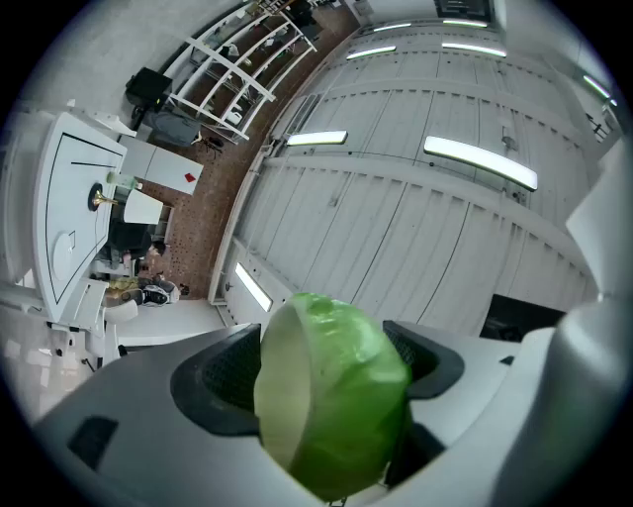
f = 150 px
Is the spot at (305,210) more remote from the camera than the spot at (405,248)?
yep
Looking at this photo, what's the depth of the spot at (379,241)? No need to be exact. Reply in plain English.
1.6 m, roughly.
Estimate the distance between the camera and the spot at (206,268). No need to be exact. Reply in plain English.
3.2 m, roughly.
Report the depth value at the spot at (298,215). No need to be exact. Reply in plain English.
It's roughly 2.4 m from the lens.
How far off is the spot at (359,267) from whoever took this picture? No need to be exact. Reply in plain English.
Roughly 1.7 m.
